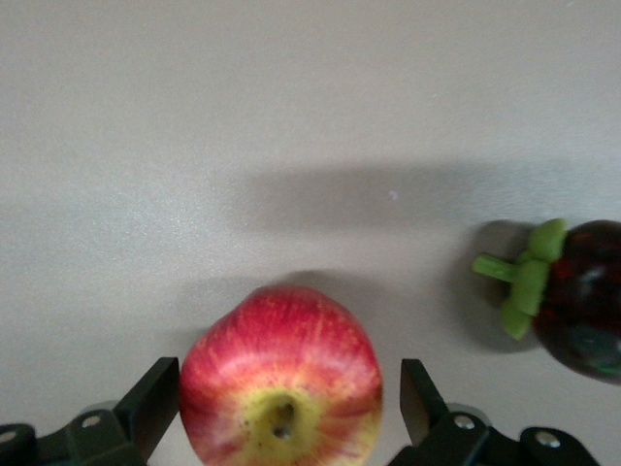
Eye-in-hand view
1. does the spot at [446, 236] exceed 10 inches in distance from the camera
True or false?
false
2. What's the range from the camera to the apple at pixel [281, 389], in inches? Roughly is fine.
5 inches
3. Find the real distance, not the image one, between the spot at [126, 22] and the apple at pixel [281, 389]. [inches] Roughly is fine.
7 inches
